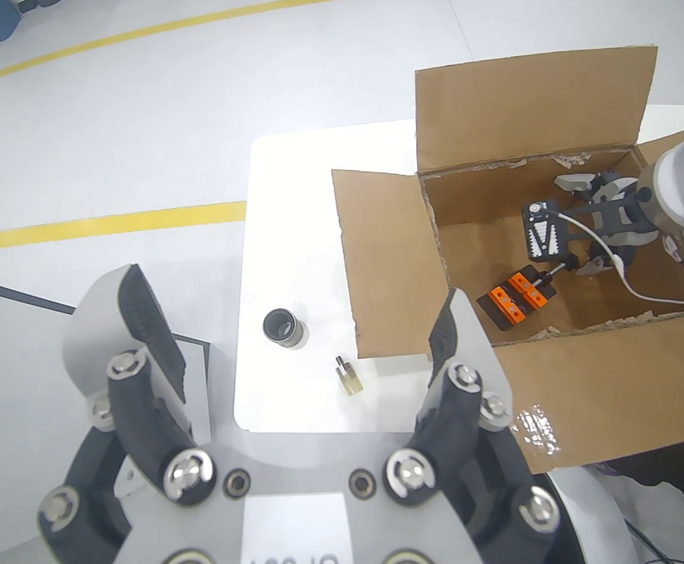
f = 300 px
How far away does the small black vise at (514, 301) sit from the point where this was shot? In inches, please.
18.5
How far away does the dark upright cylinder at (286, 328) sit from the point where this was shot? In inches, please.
17.6
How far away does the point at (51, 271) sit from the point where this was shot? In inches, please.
46.3
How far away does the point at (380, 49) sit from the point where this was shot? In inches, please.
62.2
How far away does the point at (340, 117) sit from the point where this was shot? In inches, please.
56.7
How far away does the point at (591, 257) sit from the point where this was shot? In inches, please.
15.8
